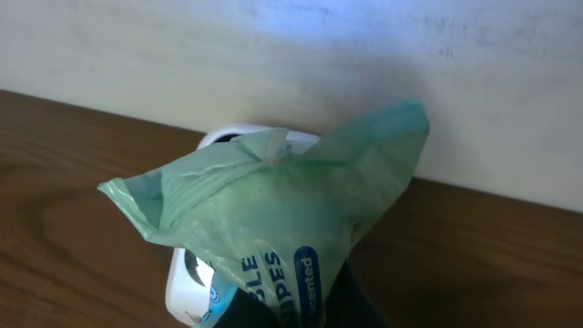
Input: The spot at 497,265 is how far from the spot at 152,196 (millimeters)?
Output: About 256 mm
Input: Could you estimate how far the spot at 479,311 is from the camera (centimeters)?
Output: About 21.4 cm
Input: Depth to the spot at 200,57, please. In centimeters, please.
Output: About 19.1 cm
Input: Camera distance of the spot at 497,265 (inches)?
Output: About 9.0 in
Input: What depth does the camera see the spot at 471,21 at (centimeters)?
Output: About 13.2 cm
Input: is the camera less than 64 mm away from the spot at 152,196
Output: Nope
